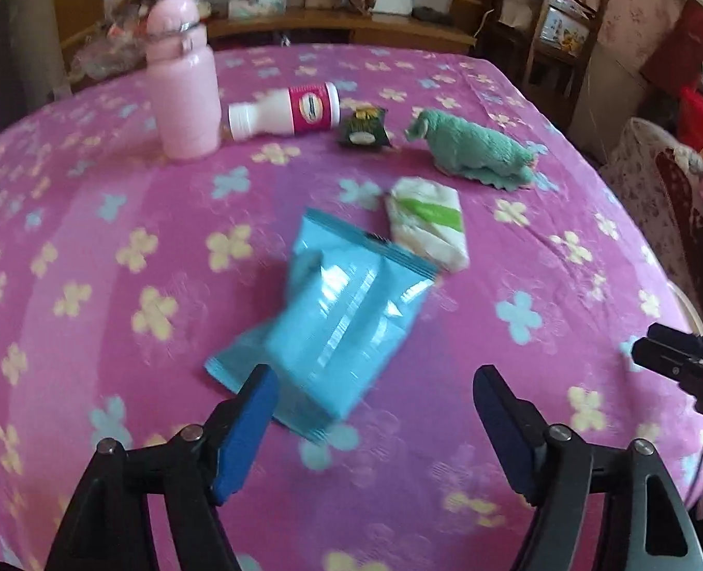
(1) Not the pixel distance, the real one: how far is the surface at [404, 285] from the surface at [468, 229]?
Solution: 0.102m
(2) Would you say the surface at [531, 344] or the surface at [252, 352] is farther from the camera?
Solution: The surface at [531, 344]
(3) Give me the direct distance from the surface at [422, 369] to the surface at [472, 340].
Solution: 0.040m
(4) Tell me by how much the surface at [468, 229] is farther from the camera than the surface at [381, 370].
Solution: 0.066m
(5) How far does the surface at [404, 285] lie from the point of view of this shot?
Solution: 0.174m
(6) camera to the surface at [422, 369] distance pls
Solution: 0.175m
